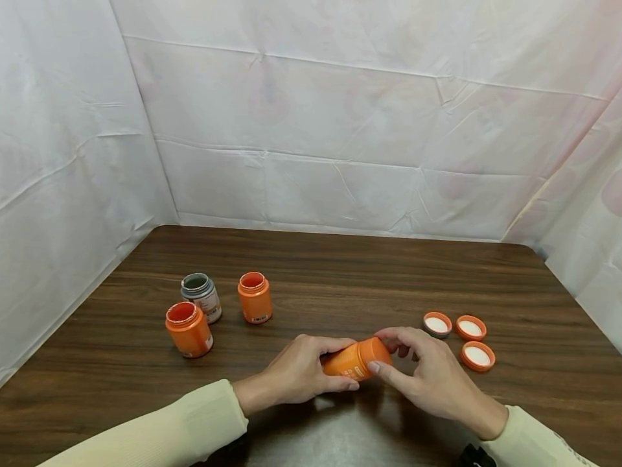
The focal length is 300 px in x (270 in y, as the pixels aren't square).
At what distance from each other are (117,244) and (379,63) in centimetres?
67.6

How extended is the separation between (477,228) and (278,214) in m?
0.512

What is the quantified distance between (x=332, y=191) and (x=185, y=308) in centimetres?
42.0

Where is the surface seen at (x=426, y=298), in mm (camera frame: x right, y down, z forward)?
(239, 148, 605)

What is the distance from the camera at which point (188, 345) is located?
0.481 m

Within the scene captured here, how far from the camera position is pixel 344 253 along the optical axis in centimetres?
73.1

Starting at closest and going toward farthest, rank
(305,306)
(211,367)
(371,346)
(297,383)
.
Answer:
(297,383)
(371,346)
(211,367)
(305,306)

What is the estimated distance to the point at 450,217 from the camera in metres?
0.729

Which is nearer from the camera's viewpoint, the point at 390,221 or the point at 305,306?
the point at 305,306

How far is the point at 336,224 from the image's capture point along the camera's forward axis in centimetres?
78.3

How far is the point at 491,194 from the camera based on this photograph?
2.243 ft

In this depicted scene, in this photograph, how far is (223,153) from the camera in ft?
2.238

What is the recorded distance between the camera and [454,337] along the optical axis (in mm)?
533

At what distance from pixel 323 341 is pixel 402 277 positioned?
31.1 centimetres

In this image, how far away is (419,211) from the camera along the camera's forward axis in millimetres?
724

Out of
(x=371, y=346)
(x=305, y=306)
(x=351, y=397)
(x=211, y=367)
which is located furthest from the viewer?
(x=305, y=306)

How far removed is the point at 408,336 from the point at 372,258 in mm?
336

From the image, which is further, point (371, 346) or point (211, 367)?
point (211, 367)

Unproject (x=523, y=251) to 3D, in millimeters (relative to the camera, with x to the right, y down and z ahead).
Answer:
(548, 50, 737)

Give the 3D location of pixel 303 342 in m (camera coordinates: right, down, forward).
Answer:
(-0.009, 0.160, 0.403)

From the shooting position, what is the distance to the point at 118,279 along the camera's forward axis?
2.192 ft

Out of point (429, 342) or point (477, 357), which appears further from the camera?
point (477, 357)

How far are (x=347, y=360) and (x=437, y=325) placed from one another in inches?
8.58
